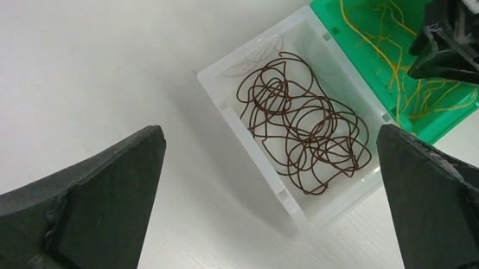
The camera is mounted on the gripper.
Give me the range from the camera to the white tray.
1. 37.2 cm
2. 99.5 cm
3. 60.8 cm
1.
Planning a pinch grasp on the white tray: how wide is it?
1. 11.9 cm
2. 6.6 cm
1.
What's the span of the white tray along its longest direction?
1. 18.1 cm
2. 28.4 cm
1.
